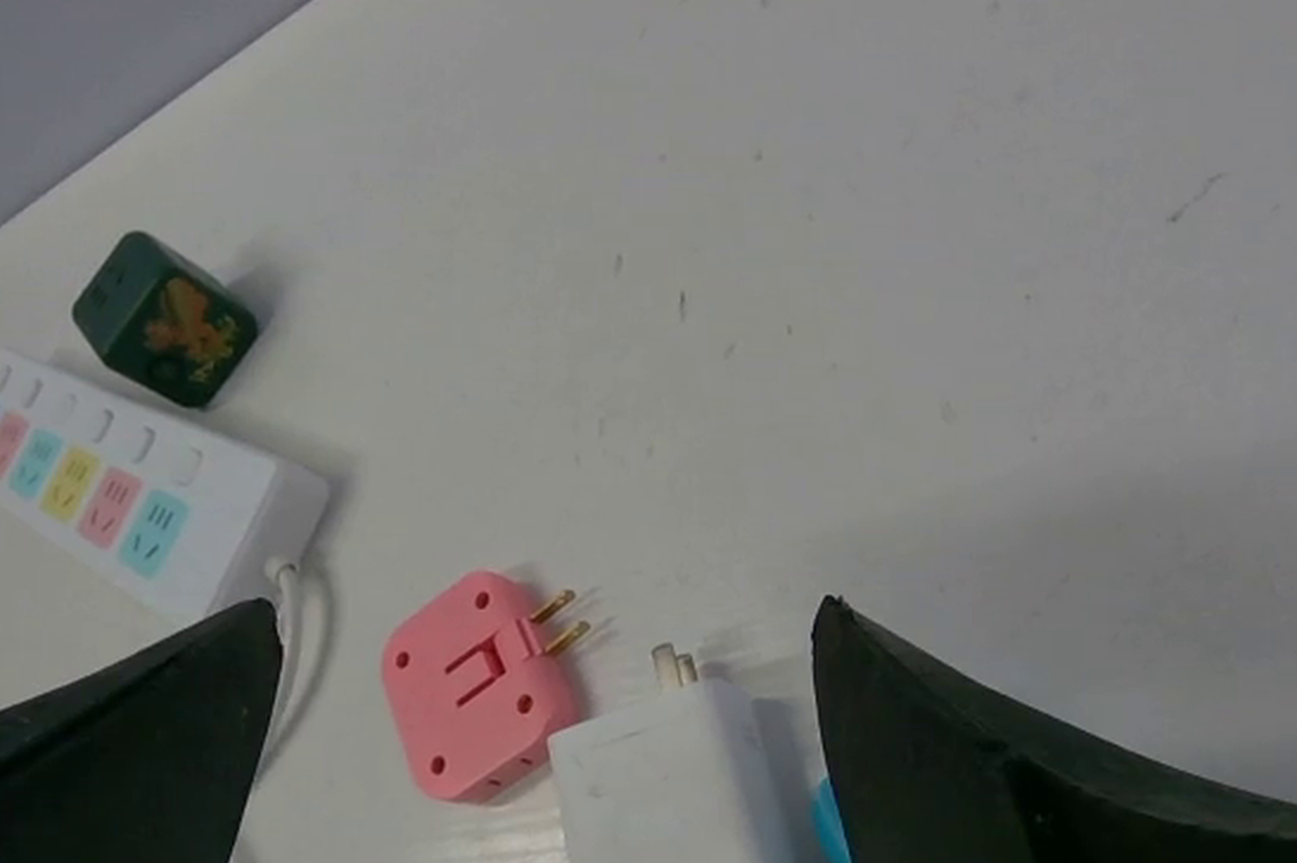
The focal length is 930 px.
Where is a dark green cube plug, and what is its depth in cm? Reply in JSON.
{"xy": [157, 314], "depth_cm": 41.6}
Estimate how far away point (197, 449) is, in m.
0.393
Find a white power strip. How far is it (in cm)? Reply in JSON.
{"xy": [179, 513], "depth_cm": 38.5}
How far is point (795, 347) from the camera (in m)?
0.293
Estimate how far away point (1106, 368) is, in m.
0.242
